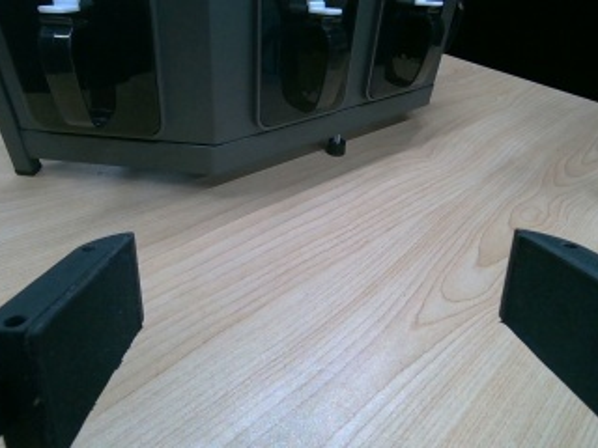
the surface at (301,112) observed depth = 27.7 cm.
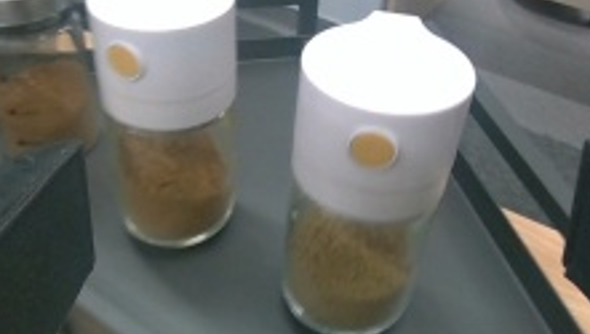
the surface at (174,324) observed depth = 26.3 cm.
